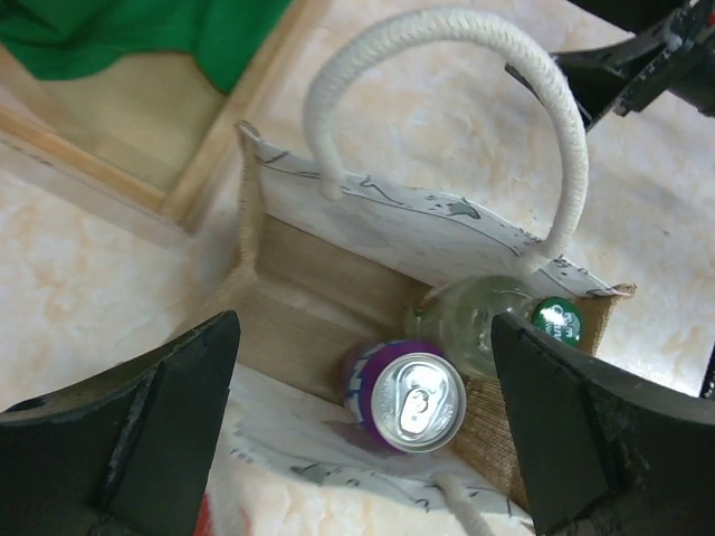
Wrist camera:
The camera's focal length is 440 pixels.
the can at (406, 395) along-axis offset from the fingertips ... 0.02 m.
L/R of the can at (406, 395) w.r.t. gripper ... Right.
left or right from the gripper to the bottle at (453, 317) ... Right.
forward reach from the fingertips to the bottle at (453, 317) ... 0.06 m.
